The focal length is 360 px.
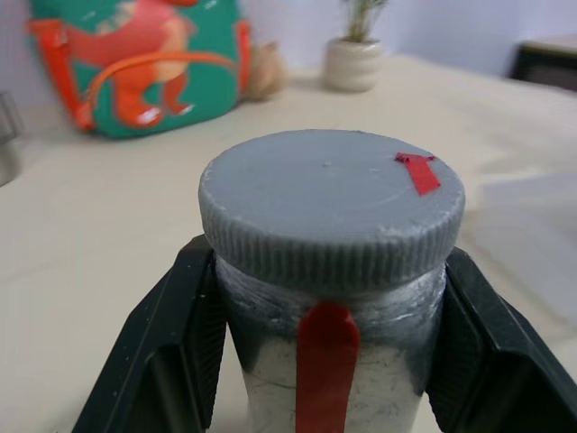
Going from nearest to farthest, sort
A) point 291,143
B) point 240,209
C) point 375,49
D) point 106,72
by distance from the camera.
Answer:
1. point 240,209
2. point 291,143
3. point 106,72
4. point 375,49

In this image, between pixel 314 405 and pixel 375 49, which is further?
pixel 375 49

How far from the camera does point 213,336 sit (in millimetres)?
72

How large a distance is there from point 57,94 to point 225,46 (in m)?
0.209

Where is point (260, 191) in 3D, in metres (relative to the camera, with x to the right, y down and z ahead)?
(-0.005, -0.004, 0.063)

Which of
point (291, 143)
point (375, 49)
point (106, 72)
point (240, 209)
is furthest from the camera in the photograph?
point (375, 49)

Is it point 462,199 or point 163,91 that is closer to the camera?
point 462,199

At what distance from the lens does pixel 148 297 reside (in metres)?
0.067

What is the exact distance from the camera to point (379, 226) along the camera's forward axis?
5.4 centimetres

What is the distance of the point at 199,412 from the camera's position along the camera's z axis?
0.067 metres

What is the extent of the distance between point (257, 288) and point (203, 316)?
14 millimetres

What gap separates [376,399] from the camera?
6.7 centimetres

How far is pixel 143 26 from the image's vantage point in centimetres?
40.2

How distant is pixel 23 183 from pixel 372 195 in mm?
394

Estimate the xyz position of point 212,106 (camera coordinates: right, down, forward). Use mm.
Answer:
(-103, -144, 478)

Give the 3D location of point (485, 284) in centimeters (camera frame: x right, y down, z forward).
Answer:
(3.7, 1.3, 6.8)

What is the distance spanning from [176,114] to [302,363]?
17.19 inches

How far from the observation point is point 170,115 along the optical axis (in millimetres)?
441

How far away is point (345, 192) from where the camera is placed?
6.2 cm

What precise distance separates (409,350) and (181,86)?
444mm

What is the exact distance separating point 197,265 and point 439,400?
0.056 meters

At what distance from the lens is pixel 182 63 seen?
43.2 cm

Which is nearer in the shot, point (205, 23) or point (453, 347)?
point (453, 347)
